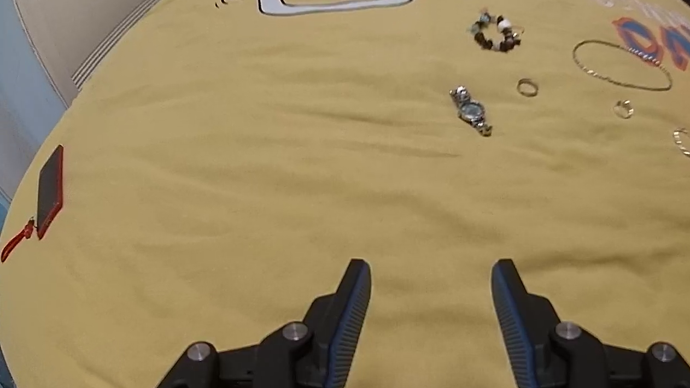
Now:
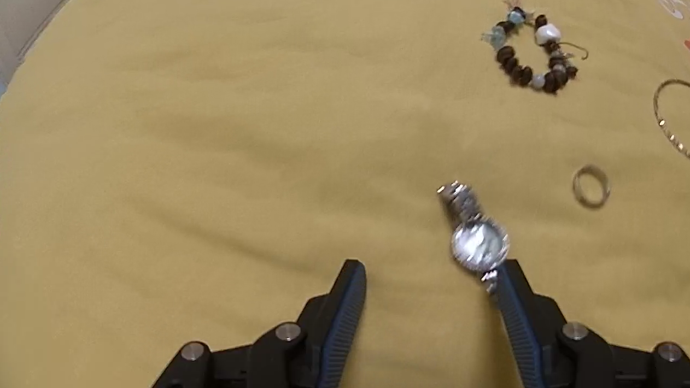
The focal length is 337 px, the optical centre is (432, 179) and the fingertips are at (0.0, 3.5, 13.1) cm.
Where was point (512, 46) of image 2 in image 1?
[482, 32]
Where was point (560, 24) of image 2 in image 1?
[511, 20]
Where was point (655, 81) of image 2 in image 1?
[576, 42]
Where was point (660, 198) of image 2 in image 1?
[572, 93]
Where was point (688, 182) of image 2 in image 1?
[593, 86]
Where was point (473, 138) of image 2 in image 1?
[464, 71]
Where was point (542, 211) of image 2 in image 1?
[500, 97]
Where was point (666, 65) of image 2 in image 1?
[586, 35]
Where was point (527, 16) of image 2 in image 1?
[492, 17]
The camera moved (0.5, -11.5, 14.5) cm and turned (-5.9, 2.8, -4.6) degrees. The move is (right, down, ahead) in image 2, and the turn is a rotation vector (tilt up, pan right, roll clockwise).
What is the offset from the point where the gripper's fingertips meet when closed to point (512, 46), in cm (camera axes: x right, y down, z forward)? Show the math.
Match in image 1: (482, 32)
Lens distortion: too large to triangulate
Estimated depth: about 19.1 cm
Right of the camera: about 4.9 cm
Down from the camera: about -8.2 cm
From the fingertips = (right, down, depth) - fingertips = (4.9, -8.2, 19.1) - (0.0, 3.5, 13.1) = (4.9, -11.7, 6.0) cm
Between the fingers? no
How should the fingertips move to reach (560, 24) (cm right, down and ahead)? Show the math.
Match in image 1: (511, 20)
Lens distortion: large, but it has little effect on this depth
Without the rotation = (511, 20) rotated by (5.9, -2.8, 4.6) degrees = (512, -16)
Parallax in x = 512 - 560 = -48 px
Pixels from centre = 512 - 432 = 80 px
Depth = (focal length * move right - pixels from centre * move ahead) / parallax = (337 * 0.5 - 80 * 14.5) / (-48) = (168.5 - 1160) / (-48) = -991.5 / (-48) = 20.7 cm
Right of the camera: about 9.0 cm
Down from the camera: about -10.9 cm
From the fingertips = (right, down, depth) - fingertips = (9.0, -10.9, 20.7) - (0.0, 3.5, 13.1) = (9.0, -14.4, 7.6) cm
Between the fingers? no
